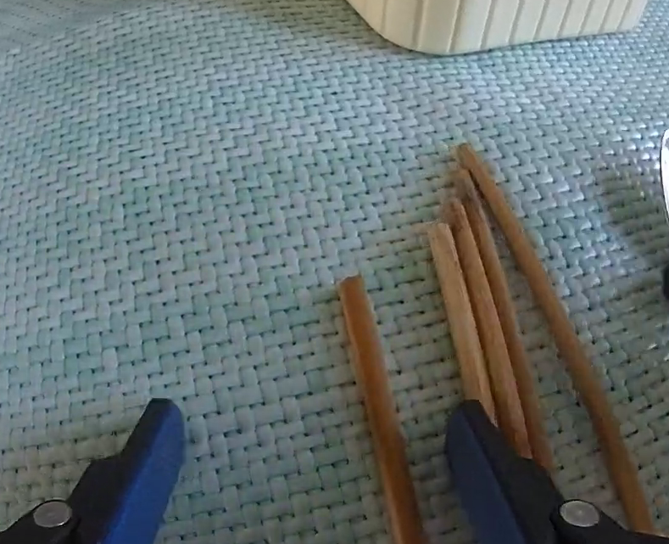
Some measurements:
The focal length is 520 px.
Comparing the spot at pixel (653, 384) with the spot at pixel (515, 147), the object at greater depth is the spot at pixel (515, 147).
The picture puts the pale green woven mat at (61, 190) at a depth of 157 mm.
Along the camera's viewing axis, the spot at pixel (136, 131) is 171 mm out.
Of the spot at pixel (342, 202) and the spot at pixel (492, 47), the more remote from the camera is the spot at pixel (492, 47).
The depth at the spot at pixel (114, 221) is 151 mm.
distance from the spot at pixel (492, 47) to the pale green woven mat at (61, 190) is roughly 176 mm
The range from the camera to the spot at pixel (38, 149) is 167 mm.
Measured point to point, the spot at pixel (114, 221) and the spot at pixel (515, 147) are 134 mm apart.
